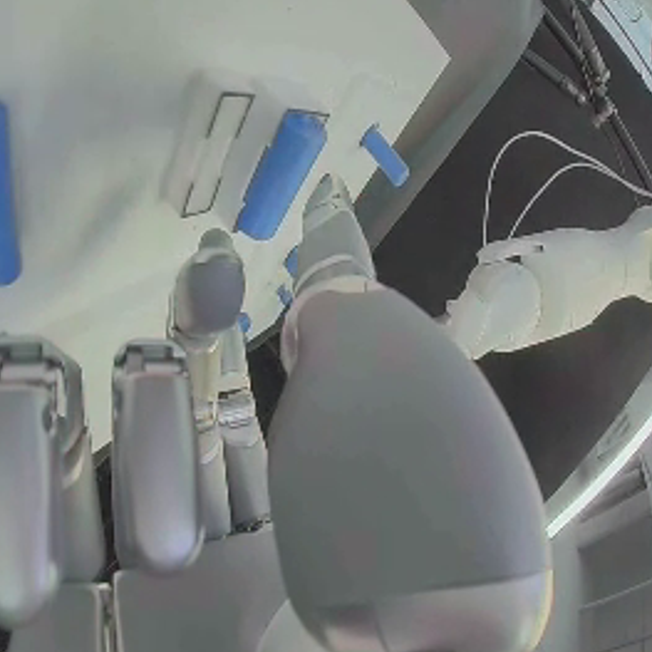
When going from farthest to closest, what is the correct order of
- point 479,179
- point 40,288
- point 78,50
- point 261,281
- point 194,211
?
1. point 479,179
2. point 261,281
3. point 194,211
4. point 40,288
5. point 78,50

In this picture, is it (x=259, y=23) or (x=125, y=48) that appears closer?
(x=125, y=48)

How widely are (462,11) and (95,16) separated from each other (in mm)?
294

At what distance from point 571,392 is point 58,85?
1233 mm

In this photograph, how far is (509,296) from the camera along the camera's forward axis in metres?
0.364

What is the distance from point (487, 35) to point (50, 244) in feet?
1.486

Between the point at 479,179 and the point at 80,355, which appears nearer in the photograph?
the point at 80,355

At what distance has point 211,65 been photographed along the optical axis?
111 mm

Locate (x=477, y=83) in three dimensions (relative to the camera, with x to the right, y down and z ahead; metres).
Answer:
(0.239, -0.296, 0.441)

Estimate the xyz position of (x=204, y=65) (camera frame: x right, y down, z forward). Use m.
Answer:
(-0.044, -0.080, 0.108)

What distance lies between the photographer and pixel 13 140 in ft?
0.213

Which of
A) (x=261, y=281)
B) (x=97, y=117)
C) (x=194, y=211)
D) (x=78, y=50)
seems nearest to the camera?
(x=78, y=50)

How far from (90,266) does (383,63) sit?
0.689 feet

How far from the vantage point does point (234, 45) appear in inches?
4.40

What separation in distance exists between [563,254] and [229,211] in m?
0.408

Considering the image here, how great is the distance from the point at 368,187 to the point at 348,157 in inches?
4.84

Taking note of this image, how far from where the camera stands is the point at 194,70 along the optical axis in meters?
0.106

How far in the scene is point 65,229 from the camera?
0.104 metres

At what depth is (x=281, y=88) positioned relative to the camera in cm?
15.2

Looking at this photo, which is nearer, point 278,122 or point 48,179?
point 48,179

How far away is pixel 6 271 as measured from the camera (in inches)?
2.98

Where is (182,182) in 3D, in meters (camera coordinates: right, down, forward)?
(-0.063, -0.052, 0.135)

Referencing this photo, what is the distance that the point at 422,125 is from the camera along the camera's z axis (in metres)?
0.380
